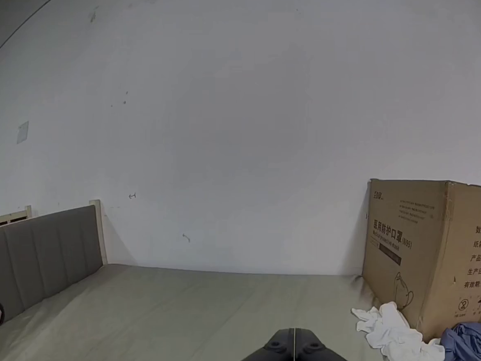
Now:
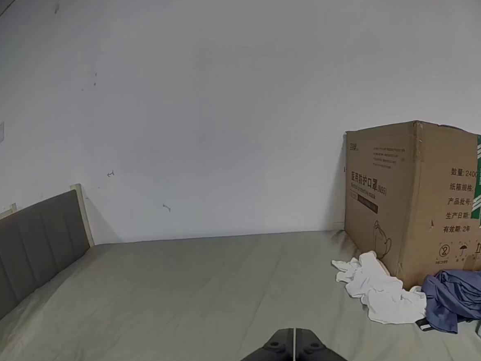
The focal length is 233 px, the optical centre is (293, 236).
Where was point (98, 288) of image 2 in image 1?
[111, 311]
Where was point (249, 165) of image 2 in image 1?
[274, 205]
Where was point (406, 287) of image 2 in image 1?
[426, 340]
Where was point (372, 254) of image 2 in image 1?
[393, 305]
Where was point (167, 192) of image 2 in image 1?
[188, 222]
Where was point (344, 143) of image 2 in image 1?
[368, 191]
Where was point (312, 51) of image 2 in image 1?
[343, 96]
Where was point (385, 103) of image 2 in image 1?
[410, 152]
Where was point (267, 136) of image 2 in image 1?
[294, 178]
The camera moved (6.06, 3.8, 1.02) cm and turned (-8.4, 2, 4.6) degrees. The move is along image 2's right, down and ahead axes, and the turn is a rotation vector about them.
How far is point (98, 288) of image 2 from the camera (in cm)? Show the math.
In image 1: (111, 311)
Lens distortion: too large to triangulate
Estimated depth ≈ 66.4 cm
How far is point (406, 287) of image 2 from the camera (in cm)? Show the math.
In image 1: (426, 340)
Lens distortion: too large to triangulate
Estimated depth ≈ 64.1 cm
